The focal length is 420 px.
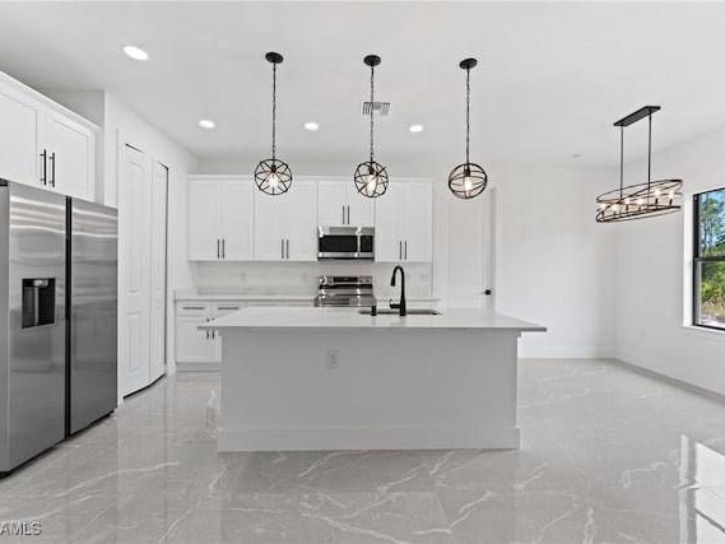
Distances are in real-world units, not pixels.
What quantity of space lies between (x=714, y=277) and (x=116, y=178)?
5.91 meters

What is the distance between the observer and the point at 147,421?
331 cm

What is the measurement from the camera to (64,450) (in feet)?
9.01

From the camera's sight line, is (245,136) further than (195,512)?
Yes

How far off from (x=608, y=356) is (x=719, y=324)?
1.59m

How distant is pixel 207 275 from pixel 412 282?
2.71 m

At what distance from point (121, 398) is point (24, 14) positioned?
9.47 ft

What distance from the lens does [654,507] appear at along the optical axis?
2.13 metres

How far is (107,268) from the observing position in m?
3.25

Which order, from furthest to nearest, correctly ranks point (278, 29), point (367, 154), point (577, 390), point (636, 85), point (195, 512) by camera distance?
1. point (367, 154)
2. point (577, 390)
3. point (636, 85)
4. point (278, 29)
5. point (195, 512)

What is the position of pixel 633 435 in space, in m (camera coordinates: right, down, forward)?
(1.98, 1.19, 3.08)

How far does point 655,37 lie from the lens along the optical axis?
2.59 meters

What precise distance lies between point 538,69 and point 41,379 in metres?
3.88

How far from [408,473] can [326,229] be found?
3339 millimetres

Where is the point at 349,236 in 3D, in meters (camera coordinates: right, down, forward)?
(-0.16, -0.45, 5.27)

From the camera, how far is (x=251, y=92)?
3.43 metres

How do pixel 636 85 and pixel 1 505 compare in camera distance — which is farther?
pixel 636 85

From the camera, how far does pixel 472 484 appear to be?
2.35 metres

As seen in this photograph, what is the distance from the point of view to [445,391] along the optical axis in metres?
2.85

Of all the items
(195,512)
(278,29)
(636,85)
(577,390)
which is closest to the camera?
(195,512)

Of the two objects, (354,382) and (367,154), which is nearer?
(354,382)

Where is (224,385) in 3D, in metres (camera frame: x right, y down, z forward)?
(-0.92, 0.76, 2.80)

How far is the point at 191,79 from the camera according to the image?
3203 millimetres
